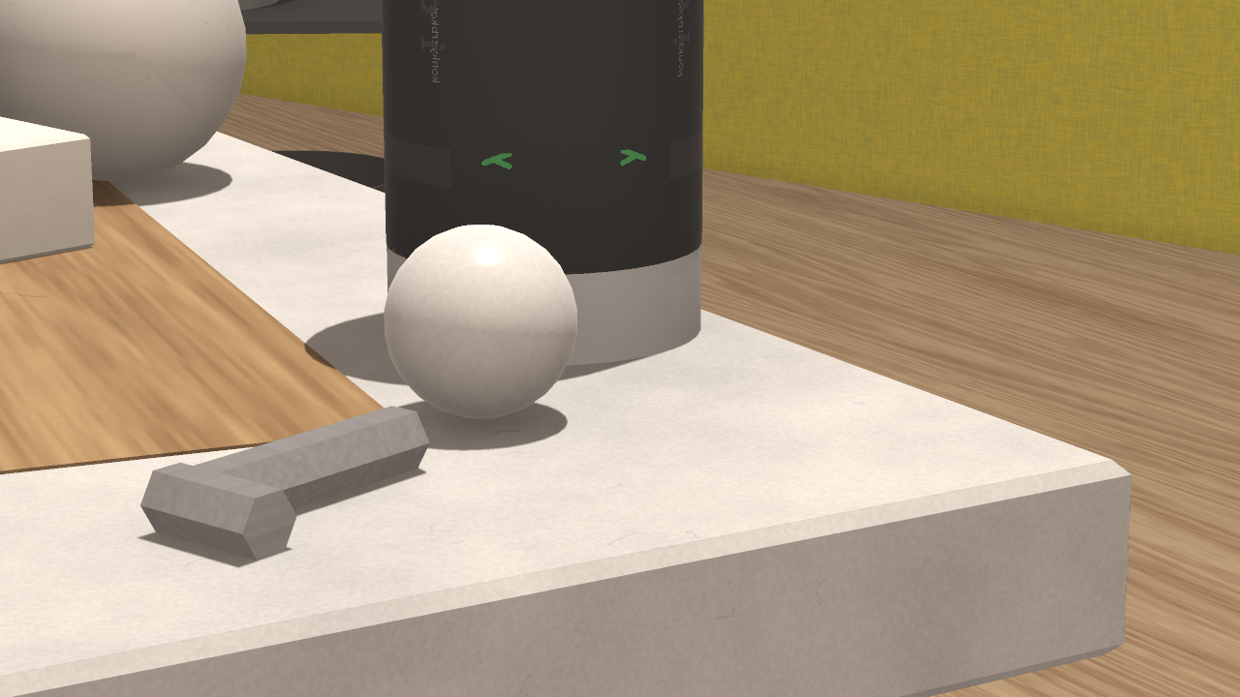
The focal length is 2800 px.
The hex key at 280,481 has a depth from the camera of 37.0 cm.
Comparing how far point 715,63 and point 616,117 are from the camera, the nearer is point 616,117.
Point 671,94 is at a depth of 44.9 cm.
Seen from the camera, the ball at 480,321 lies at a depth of 40.1 cm.
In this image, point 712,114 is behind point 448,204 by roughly 379.0 cm.
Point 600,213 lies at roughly 44.5 cm from the camera.
